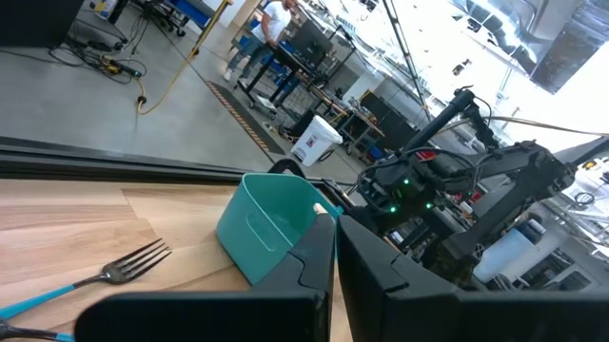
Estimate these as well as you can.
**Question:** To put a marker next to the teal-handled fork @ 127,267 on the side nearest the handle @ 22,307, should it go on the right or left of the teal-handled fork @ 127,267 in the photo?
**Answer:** left

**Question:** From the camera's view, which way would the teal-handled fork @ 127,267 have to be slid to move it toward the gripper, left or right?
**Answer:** right

